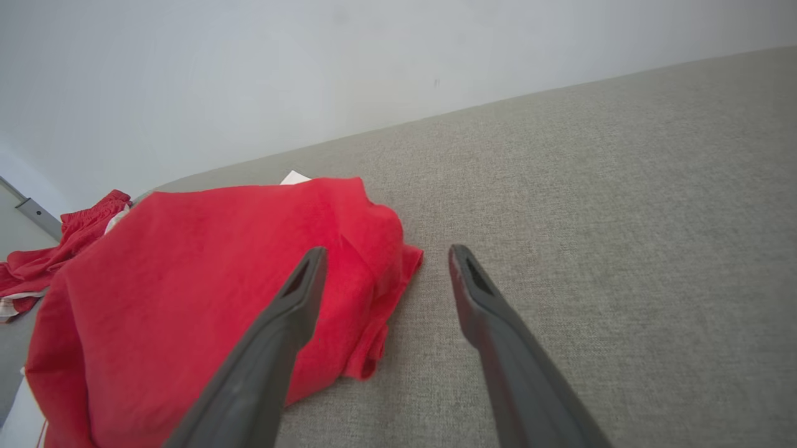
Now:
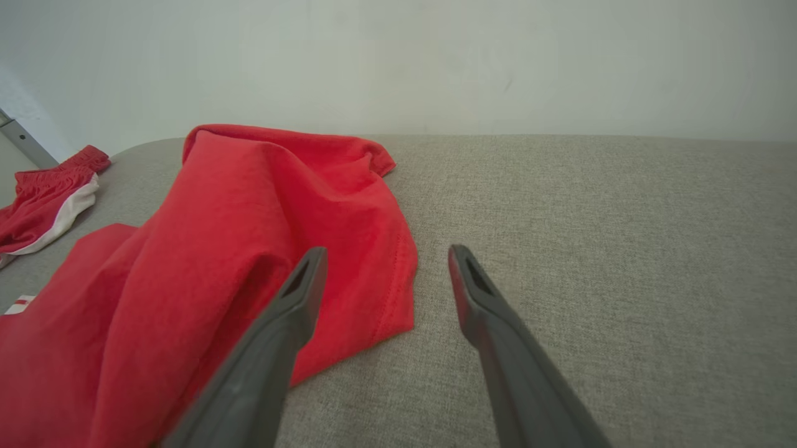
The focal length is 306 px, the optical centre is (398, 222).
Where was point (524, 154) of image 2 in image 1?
[447, 117]
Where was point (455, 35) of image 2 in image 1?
[390, 52]
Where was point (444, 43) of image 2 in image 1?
[384, 60]
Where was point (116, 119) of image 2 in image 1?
[123, 180]
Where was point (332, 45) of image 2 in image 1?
[298, 79]
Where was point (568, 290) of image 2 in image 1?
[468, 174]
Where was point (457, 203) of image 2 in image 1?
[400, 152]
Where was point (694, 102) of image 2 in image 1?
[582, 62]
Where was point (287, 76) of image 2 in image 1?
[267, 111]
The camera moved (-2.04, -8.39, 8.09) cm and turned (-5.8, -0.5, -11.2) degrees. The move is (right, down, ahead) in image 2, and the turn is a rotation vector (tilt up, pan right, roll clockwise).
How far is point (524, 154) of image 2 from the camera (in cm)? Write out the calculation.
Match in image 1: (447, 117)
Lens distortion: small
Corrected for the turn = (447, 117) rotated by (5.8, 0.5, 11.2) degrees = (475, 93)
Shift in y = 93 - 154 = -61 px
Pixels from centre = 93 - 222 = -129 px
Depth = (focal length * move down - pixels from centre * move ahead) / shift = (306 * (-8.39) - (-129) * 8.09) / (-61) = (-2567.34 - (-1043.61)) / (-61) = -1523.73 / (-61) = 25.0 cm
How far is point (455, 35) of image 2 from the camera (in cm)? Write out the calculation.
Match in image 1: (390, 52)
Lens distortion: small
Corrected for the turn = (390, 52) rotated by (5.8, 0.5, 11.2) degrees = (431, 11)
Shift in x = 431 - 455 = -24 px
Pixels from centre = 431 - 398 = 33 px
Depth = (focal length * move right - pixels from centre * move ahead) / shift = (306 * (-2.04) - 33 * 8.09) / (-24) = (-624.24 - 266.97) / (-24) = -891.21 / (-24) = 37.1 cm
